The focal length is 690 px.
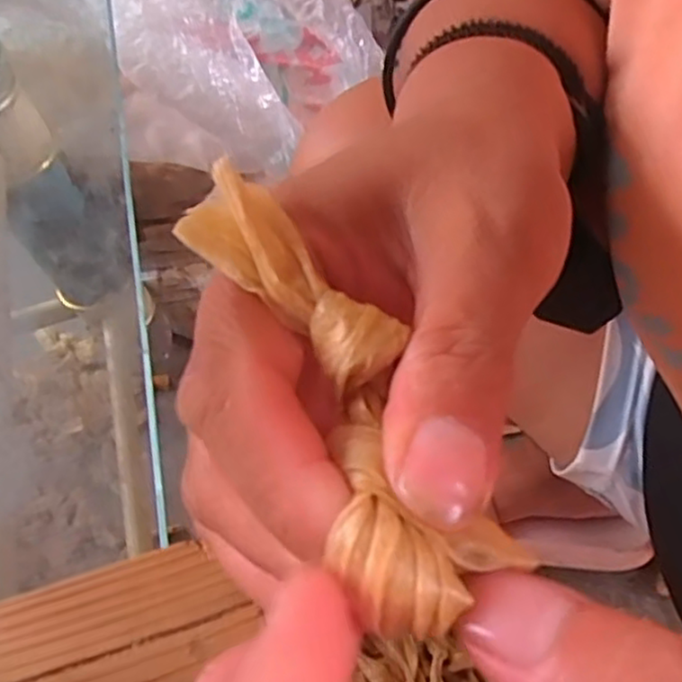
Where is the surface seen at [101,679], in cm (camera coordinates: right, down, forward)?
(-6.6, 9.3, 18.8)

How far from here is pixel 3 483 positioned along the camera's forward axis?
260 mm

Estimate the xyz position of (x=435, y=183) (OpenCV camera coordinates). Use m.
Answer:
(0.019, -0.032, 0.142)

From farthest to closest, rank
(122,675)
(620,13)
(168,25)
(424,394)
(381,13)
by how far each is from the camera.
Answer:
(381,13)
(168,25)
(620,13)
(122,675)
(424,394)

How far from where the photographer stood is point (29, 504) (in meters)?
0.25

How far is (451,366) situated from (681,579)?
0.39 metres

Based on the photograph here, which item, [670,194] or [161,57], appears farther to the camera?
[161,57]

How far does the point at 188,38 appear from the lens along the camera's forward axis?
20.03 inches

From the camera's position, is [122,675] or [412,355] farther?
[122,675]

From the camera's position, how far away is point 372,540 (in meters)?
0.10

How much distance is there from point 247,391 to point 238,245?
29 mm

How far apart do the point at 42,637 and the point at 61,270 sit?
19.61 inches

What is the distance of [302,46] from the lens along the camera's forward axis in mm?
599

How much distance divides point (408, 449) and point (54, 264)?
1.957 ft

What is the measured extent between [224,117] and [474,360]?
0.45m

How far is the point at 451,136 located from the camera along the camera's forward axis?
0.505 ft

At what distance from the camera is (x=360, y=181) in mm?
144

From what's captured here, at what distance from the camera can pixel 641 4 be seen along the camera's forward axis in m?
0.23

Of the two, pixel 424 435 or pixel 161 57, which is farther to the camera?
pixel 161 57

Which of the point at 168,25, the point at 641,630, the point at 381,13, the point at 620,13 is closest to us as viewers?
the point at 641,630

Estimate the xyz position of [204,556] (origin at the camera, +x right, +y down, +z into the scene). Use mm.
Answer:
(-40, 63, 203)

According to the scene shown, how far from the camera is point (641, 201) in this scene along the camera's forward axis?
22.0 centimetres

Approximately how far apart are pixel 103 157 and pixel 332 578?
589 millimetres
